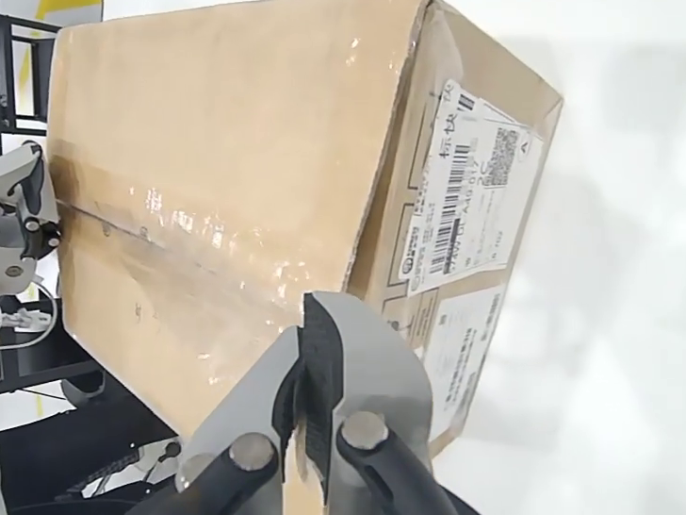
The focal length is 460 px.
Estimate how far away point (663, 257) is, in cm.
24.2
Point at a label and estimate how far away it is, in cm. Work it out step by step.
Position in the image: (477, 183)
Edges: (451, 282), (496, 107)
Apparent size = sqrt((496 - 451)**2 + (282 - 107)**2) = 181 px
True size ~ 8.2 cm
Depth = focal length * true size / apparent size = 460 * 8.2 / 181 = 20.8 cm
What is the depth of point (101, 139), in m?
0.282
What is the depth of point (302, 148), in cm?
17.6
